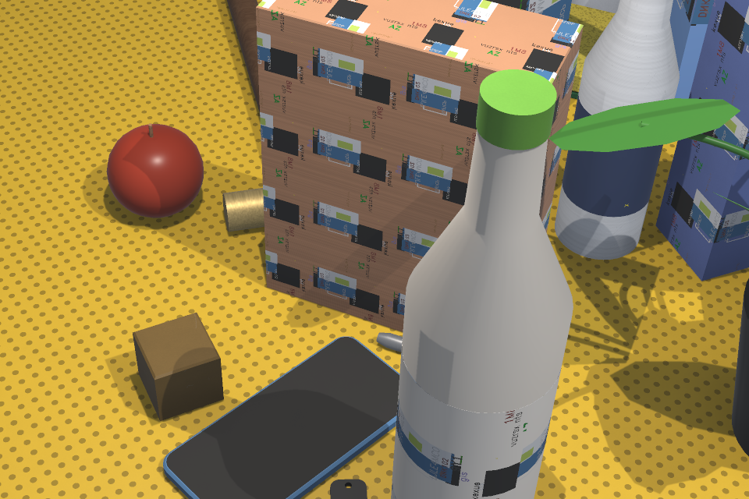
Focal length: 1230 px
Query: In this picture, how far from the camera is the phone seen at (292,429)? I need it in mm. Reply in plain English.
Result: 721 mm, roughly.
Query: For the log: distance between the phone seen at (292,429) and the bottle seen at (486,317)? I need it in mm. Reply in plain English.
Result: About 234 mm, straight-line.
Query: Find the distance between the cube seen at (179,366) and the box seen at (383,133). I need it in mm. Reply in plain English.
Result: Around 179 mm.
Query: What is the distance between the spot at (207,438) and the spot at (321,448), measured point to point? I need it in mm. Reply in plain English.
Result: Roughly 66 mm in a straight line.
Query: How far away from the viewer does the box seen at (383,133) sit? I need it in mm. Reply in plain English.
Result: The box seen at (383,133) sits about 688 mm away.
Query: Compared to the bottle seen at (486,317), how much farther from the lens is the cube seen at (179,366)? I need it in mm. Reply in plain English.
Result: About 189 mm.
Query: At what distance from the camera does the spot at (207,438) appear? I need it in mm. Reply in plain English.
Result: Roughly 714 mm from the viewpoint.
